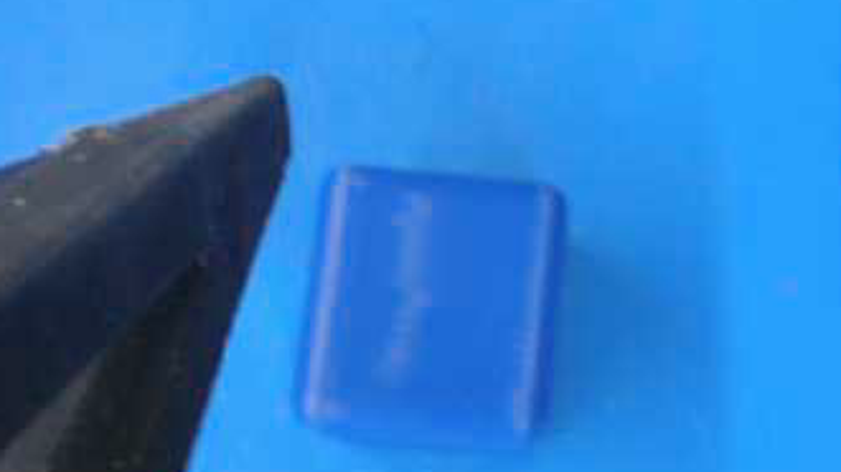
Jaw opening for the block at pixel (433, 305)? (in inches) approx. 1.5 inches
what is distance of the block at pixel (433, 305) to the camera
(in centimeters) approx. 25.8 centimeters
